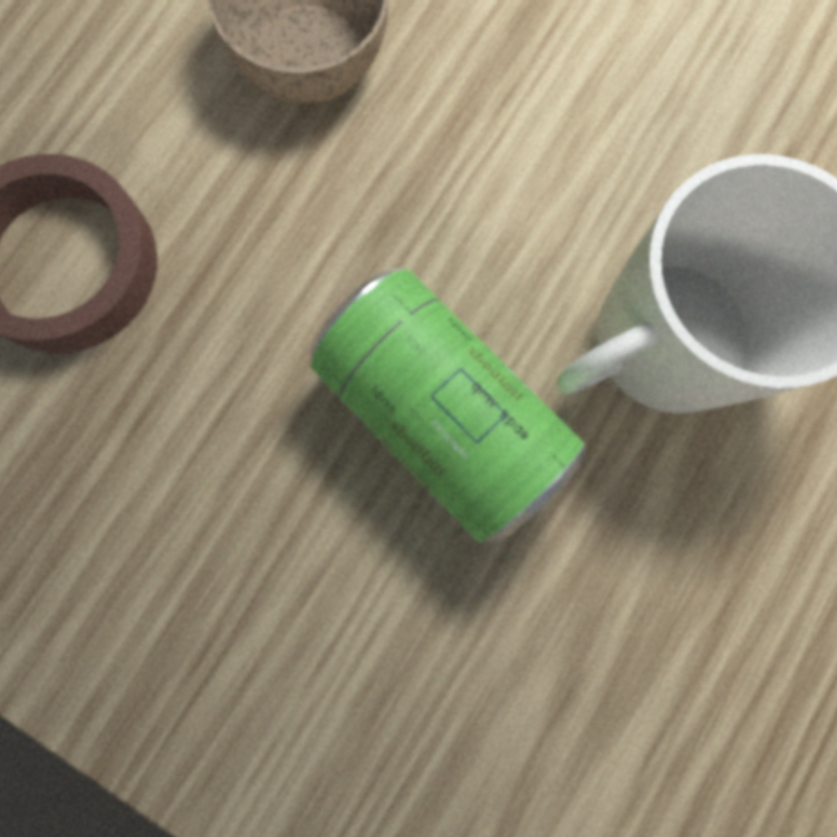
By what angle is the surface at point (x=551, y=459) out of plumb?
Roughly 72 degrees

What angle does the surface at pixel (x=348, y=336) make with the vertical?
Roughly 64 degrees

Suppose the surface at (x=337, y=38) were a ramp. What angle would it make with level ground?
Roughly 0 degrees

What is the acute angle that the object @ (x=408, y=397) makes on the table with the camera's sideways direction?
Roughly 46 degrees

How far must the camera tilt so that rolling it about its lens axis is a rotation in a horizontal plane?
Roughly 11 degrees

